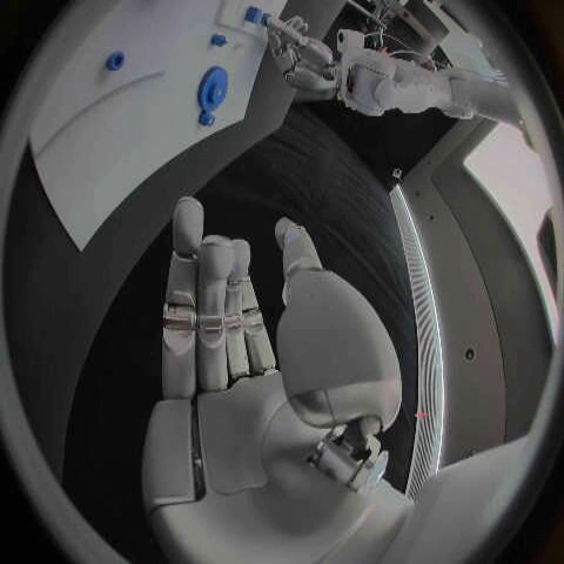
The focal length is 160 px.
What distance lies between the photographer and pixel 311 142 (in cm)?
149.2

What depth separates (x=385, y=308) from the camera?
3.439ft

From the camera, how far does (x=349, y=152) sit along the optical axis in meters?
2.064

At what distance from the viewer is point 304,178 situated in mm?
1130

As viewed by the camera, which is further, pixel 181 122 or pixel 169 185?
pixel 169 185

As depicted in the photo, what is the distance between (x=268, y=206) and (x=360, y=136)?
255.7cm

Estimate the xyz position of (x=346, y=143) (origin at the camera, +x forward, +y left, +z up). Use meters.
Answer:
(2.183, -1.170, 1.893)

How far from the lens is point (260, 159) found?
99.1cm

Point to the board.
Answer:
(106,131)

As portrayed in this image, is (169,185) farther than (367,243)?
No

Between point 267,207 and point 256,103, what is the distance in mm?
540

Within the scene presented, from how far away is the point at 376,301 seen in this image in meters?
1.010

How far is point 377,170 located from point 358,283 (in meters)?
2.507

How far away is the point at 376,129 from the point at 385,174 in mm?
694

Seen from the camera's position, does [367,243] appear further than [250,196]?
Yes

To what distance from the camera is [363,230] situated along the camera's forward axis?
49.78 inches

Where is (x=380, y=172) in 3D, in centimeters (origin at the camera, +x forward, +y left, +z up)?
(230.9, -189.8, 162.5)

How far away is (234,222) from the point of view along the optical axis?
28.86 inches
